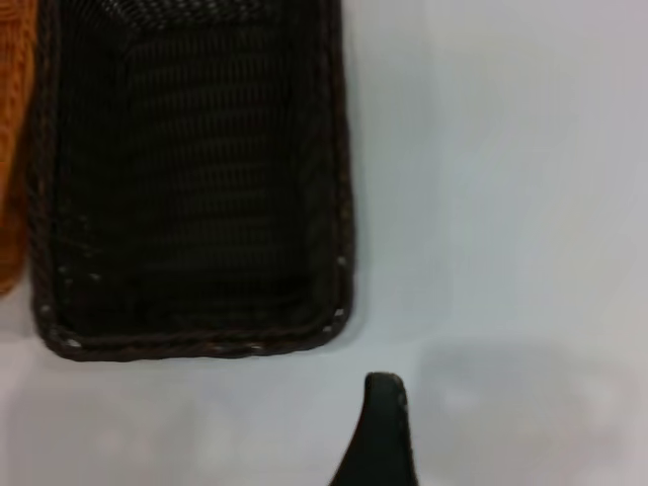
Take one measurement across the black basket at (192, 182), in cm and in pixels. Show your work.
Actual span ≈ 21.4 cm
Opposite edges: (28, 180), (350, 180)
Apparent span = 350 - 28 = 322 px
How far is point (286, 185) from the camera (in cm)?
48.6
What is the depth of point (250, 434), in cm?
45.5
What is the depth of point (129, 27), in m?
0.525
